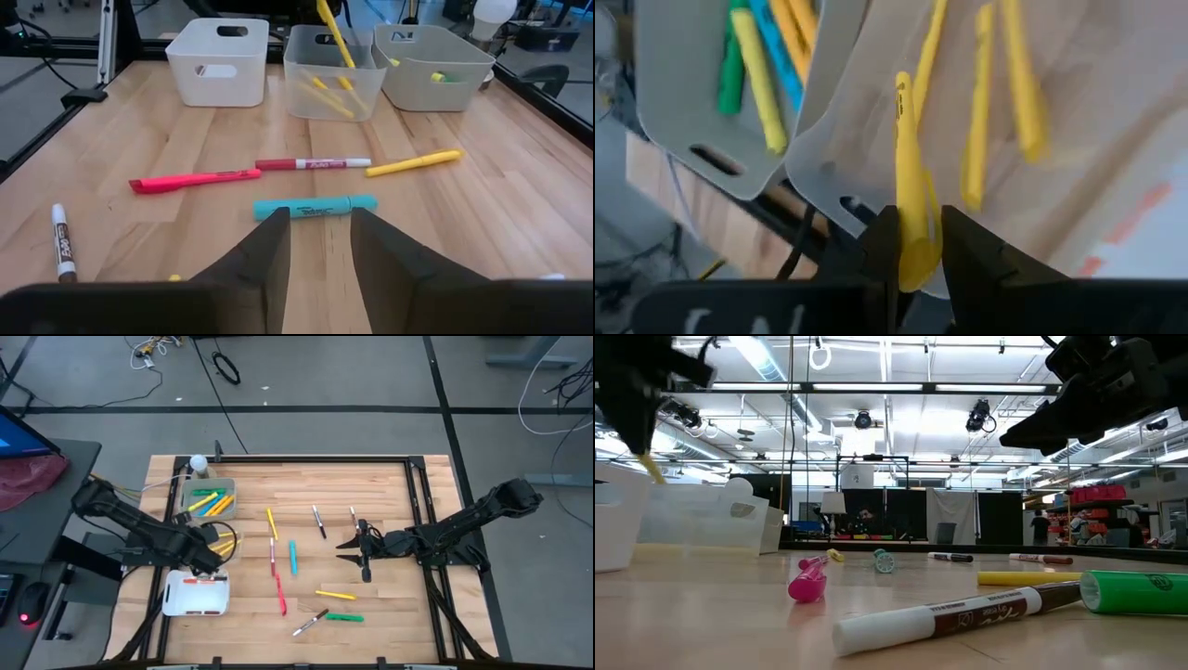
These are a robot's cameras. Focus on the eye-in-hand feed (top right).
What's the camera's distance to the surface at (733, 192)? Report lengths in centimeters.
22.6
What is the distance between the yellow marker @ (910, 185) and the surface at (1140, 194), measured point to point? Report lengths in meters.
0.179
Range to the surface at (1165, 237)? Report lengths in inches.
7.8
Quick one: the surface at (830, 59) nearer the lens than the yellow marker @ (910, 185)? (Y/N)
N
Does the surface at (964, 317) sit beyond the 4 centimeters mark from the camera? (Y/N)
Y
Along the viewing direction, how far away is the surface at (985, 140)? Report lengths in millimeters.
224
